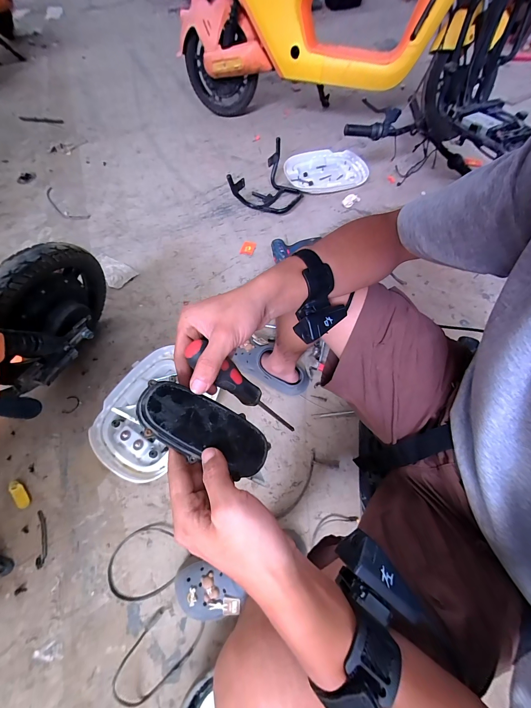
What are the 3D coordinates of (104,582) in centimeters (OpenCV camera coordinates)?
(-35.1, 49.7, 59.8)

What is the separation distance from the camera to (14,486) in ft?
2.22

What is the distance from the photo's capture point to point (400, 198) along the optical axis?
121.4 centimetres

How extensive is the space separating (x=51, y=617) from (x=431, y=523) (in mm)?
771

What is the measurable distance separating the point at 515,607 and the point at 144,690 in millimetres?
655

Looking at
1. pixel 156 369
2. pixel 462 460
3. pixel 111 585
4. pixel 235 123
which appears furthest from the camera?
pixel 235 123

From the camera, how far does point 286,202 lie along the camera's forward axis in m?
1.17

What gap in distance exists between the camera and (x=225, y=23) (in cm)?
135.4

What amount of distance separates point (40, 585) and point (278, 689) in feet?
2.25

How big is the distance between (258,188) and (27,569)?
4.864 ft

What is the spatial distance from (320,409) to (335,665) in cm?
59.7

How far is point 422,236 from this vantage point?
320 millimetres

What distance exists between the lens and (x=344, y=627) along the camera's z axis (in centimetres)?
18.7

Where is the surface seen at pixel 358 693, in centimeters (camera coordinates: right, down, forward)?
(5.6, 20.4, 16.5)

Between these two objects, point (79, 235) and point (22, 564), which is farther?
point (79, 235)

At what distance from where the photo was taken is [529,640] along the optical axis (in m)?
0.27

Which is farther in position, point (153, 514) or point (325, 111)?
point (325, 111)

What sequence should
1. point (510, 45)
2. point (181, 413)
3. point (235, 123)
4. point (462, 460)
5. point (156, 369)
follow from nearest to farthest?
1. point (181, 413)
2. point (462, 460)
3. point (156, 369)
4. point (510, 45)
5. point (235, 123)

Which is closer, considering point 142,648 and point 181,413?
point 181,413

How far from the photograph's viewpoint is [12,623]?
568 millimetres

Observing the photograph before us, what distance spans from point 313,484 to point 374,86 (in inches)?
69.83

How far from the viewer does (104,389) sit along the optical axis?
2.624ft

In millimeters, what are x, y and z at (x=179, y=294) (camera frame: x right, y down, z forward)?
(-299, -207, 955)
